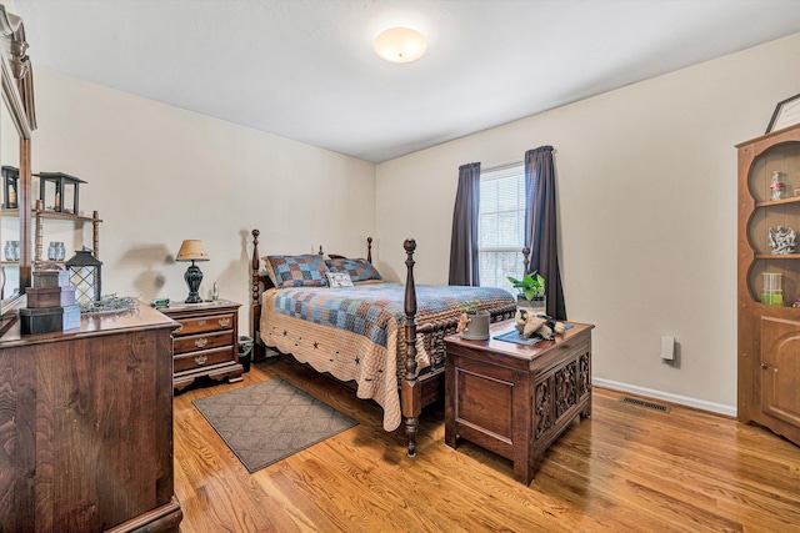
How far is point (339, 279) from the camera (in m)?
3.773
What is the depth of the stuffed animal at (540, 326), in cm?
193.6
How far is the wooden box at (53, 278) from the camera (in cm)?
118.5
